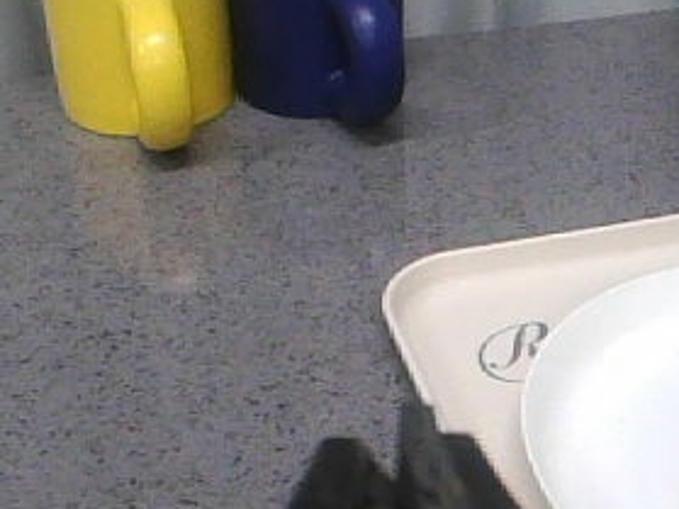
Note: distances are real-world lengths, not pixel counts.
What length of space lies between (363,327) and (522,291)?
63 mm

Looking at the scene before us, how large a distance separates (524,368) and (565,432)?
4.1 centimetres

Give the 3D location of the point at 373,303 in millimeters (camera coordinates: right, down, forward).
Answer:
(13, 18, 452)

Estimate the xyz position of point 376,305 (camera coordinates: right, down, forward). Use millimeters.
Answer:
(14, 19, 450)

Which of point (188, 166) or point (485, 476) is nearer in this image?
point (485, 476)

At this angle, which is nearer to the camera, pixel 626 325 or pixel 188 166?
pixel 626 325

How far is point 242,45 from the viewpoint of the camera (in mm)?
584

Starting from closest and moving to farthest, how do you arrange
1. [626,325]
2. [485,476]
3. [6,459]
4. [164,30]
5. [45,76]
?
[485,476] → [6,459] → [626,325] → [164,30] → [45,76]

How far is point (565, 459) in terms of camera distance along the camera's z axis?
1.204 ft

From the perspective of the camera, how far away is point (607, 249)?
467 millimetres

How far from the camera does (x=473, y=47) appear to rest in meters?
0.654

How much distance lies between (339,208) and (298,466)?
0.160 metres

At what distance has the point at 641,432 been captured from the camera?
38.0cm

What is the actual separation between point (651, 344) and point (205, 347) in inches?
6.22

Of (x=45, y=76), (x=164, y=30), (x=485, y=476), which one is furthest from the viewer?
(x=45, y=76)

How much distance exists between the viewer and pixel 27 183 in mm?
542

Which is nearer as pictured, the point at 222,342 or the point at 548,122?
the point at 222,342

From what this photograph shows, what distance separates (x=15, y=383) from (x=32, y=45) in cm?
28.6

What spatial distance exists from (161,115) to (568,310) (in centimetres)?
20.1

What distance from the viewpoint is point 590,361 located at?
1.313 ft

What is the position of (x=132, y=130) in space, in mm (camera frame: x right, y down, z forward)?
(-98, -59, 573)

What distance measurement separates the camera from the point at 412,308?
1.447 ft

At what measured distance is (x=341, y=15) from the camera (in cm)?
52.9
